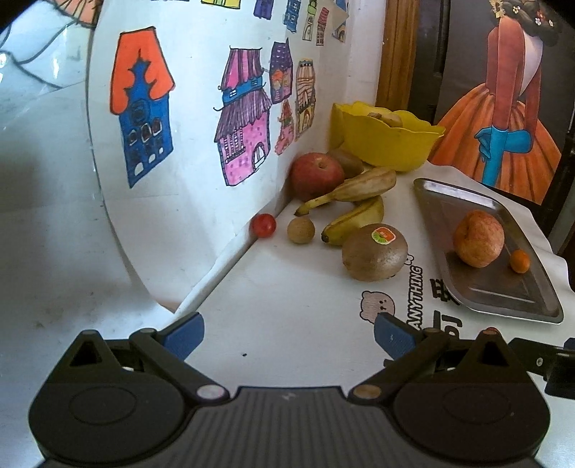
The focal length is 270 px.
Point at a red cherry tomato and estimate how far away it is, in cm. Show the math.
Position in the image: (262, 225)
Edges: (250, 225), (276, 225)
Apparent span = 276 - 250 = 26 px
Real span ≈ 2.7 cm
Distance from the camera = focal length * real span / apparent span = 270 * 2.7 / 26 = 28.0 cm
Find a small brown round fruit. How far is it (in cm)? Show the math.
Position in the image: (300, 228)
Edges: (287, 230), (314, 230)
Apparent span = 314 - 287 = 27 px
Real span ≈ 2.9 cm
Distance from the camera = focal length * real span / apparent span = 270 * 2.9 / 27 = 29.0 cm
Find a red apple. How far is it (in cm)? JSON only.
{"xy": [316, 172], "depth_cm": 32.1}
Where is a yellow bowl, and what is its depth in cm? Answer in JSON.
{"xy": [402, 148], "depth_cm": 40.9}
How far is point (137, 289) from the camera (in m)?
0.146
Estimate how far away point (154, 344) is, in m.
0.083
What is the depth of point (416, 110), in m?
0.687
